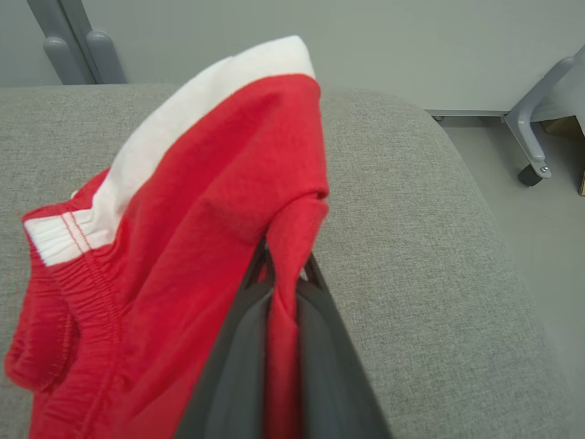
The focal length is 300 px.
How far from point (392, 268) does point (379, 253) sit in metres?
0.01

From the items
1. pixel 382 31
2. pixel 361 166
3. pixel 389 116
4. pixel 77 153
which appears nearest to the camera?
pixel 77 153

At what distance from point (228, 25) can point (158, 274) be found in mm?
485

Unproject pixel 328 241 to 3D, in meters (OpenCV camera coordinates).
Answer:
(0.022, 0.013, 0.182)

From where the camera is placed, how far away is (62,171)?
0.16m

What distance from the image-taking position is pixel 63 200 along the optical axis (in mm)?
152

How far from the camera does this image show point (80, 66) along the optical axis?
46.0cm

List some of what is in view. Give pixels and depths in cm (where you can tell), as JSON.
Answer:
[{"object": "red shorts", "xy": [173, 256], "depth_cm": 13.1}, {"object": "grey padded table", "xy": [429, 244]}]

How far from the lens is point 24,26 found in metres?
0.39

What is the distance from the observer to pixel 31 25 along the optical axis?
1.297ft

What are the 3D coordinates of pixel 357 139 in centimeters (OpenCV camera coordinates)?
(4.7, -5.8, 22.3)

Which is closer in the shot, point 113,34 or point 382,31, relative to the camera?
point 113,34

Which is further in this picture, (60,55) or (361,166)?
(60,55)

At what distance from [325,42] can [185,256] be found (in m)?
0.53

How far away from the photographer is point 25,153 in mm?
158

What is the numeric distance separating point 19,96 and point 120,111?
0.216ft

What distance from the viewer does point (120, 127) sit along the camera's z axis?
18.0cm

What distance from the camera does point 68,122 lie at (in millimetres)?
173
